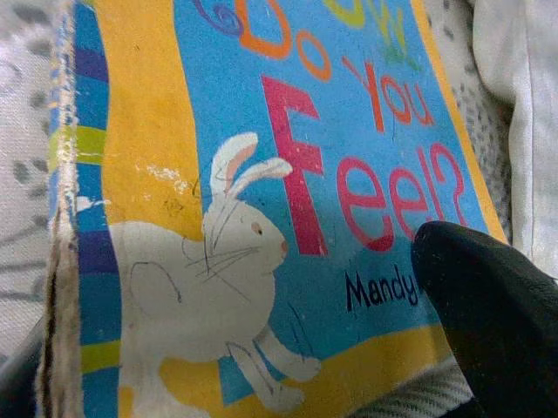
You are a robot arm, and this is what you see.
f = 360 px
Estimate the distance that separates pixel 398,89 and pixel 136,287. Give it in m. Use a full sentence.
The actual distance between pixel 398,89 and pixel 136,287 is close to 0.123 metres.

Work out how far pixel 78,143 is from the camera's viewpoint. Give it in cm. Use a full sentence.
Along the camera's viewing axis, pixel 78,143 is 6.4 centimetres out.

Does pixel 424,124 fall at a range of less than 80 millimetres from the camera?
no

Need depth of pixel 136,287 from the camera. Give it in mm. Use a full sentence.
Pixel 136,287 sits 62 millimetres from the camera.

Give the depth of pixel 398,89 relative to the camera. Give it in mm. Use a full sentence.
From where the picture was taken, pixel 398,89 is about 141 millimetres away.

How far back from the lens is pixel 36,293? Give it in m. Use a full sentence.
Pixel 36,293 lies at roughly 0.067 metres from the camera.

